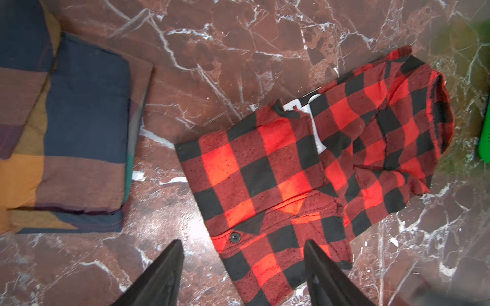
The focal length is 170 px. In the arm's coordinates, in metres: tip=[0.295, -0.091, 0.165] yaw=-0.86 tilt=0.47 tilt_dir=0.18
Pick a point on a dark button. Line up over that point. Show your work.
Dark button: at (235, 237)
Spot straight below the gripper: (217, 189)
Offset right in the image ≈ 0.024 m
Offset up in the image ≈ -0.061 m
Image right, in the arm's axes = (cos(yaw), sin(yaw)) = (cos(-0.86), sin(-0.86)) = (0.652, -0.758)
Image up, in the arm's axes = (-sin(yaw), cos(yaw)) = (0.758, 0.652)
Move = offset right × image right + offset up × image up = 0.024 × (0.652, -0.758) + (-0.061) × (0.758, 0.652) = (-0.031, -0.058) m
Target = tip + move = (0.295, -0.091) + (-0.031, -0.058) = (0.264, -0.149) m
Length of the move = √((-0.031)² + (-0.058)²) = 0.066 m
Lined up already (within 0.02 m)? 0.066 ≥ 0.02, so no
